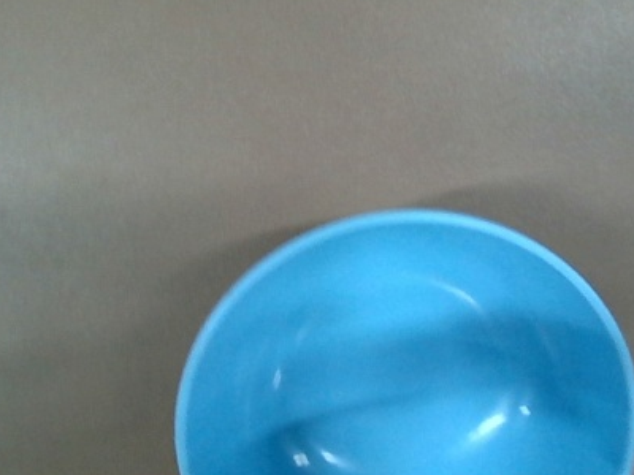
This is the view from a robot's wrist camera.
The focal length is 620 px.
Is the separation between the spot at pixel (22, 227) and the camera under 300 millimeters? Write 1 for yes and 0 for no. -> 1
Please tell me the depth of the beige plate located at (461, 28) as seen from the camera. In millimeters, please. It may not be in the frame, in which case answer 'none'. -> none
